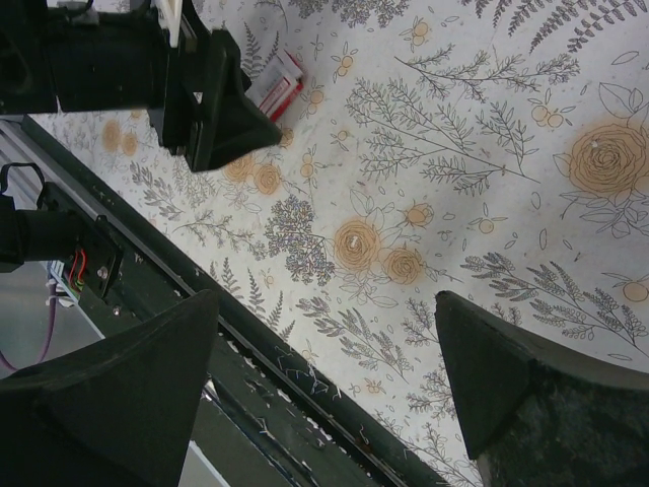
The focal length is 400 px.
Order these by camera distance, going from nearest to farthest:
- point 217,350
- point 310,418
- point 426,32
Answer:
point 426,32 → point 310,418 → point 217,350

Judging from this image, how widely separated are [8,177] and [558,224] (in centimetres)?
76.5

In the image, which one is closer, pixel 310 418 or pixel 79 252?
pixel 310 418

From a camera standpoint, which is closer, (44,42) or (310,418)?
(44,42)

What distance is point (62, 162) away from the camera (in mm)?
547

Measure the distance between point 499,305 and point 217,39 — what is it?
0.237 m

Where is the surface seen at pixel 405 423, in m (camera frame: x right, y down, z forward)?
(0.057, 0.130, 0.293)

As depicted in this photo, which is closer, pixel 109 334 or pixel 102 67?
pixel 102 67

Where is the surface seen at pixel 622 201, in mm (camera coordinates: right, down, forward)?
(169, -27, 225)

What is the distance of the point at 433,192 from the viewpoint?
0.281m

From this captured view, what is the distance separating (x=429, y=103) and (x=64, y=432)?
280 mm

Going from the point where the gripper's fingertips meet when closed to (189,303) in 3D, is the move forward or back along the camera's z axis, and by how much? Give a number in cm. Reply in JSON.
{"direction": "back", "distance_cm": 2.8}

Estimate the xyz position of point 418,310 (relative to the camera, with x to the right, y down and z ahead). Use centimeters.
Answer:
(6.5, 4.5, 28.7)

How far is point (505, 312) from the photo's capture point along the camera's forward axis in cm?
25.8

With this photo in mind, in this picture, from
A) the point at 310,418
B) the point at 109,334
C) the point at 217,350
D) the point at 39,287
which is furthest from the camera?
the point at 39,287

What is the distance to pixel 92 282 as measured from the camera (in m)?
0.489

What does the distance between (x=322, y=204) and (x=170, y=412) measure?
0.240 m

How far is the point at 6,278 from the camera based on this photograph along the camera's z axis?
2.067 ft

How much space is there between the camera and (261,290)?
36.2 centimetres

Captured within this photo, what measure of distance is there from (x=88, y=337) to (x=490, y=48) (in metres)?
0.543

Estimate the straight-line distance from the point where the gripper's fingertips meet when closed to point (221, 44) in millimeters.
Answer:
162

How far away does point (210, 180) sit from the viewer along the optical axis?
0.394 meters

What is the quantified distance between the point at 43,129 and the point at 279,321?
1.625 ft

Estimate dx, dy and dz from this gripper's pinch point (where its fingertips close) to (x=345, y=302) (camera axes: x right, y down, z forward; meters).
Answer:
(0.014, 0.025, 0.169)

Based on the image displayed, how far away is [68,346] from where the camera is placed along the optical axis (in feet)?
1.741

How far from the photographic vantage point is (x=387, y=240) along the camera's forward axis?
299mm

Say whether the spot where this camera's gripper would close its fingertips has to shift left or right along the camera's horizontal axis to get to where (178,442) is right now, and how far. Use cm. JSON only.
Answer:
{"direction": "left", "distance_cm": 4.1}
